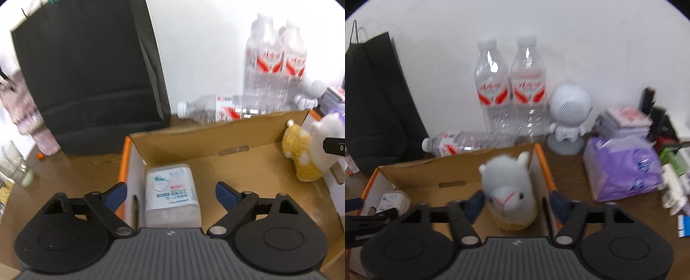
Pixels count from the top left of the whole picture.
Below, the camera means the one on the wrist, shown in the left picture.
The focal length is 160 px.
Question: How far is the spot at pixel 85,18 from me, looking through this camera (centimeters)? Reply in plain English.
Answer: The spot at pixel 85,18 lies at roughly 13.5 centimeters from the camera.

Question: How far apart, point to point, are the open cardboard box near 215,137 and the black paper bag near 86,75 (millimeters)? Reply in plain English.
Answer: The open cardboard box near 215,137 and the black paper bag near 86,75 are 213 millimeters apart.

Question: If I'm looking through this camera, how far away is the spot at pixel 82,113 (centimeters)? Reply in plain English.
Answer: The camera sees the spot at pixel 82,113 at a depth of 24.3 centimeters.

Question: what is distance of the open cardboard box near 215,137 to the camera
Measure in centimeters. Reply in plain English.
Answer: The range from the camera to the open cardboard box near 215,137 is 23.3 centimeters.

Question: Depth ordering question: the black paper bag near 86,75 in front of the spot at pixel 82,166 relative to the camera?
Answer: Yes

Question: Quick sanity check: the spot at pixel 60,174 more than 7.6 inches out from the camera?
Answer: Yes

